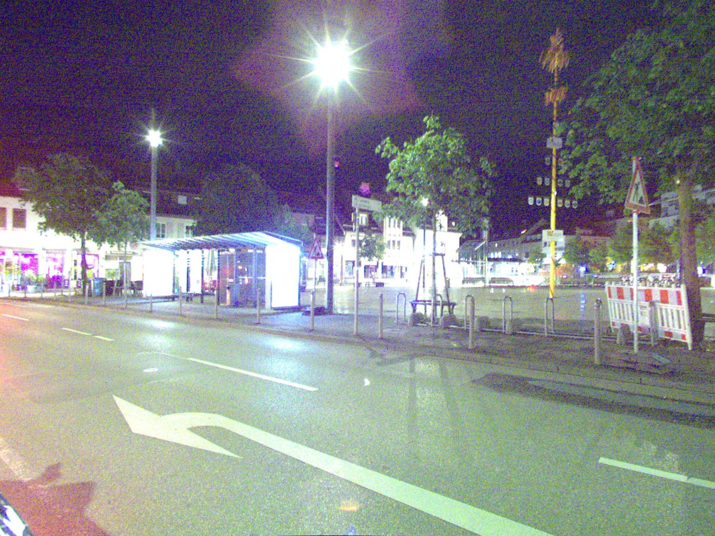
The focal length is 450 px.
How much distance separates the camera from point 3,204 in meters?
31.8

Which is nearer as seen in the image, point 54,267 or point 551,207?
point 551,207

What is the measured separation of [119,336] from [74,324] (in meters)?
3.17

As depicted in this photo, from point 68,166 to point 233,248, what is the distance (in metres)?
15.5

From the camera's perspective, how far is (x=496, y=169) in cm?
1187

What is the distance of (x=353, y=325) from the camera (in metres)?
11.3

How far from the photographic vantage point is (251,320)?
1266 centimetres

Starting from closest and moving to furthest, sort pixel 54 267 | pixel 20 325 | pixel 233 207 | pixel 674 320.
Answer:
pixel 674 320
pixel 20 325
pixel 233 207
pixel 54 267

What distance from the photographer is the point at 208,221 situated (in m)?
35.8

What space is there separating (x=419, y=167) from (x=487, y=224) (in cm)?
323

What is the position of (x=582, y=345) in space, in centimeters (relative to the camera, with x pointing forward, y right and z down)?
(829, 408, 137)

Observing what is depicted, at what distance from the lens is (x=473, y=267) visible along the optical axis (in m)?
46.9

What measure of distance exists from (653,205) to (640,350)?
8.45 feet

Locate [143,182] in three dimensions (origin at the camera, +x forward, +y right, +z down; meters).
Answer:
(39.91, -19.59, -7.59)

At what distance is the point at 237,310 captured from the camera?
16.3m

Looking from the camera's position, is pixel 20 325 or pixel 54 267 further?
pixel 54 267

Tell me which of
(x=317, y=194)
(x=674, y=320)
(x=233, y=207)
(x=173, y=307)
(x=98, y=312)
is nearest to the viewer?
(x=674, y=320)

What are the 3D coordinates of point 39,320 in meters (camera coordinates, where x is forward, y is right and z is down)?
(13.21, -9.74, 1.55)

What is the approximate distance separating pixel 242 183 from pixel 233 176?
128cm

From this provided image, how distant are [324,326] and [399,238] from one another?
48.2 meters

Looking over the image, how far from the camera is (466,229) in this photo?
13267 mm

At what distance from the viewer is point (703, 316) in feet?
27.1

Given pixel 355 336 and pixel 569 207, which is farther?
pixel 569 207
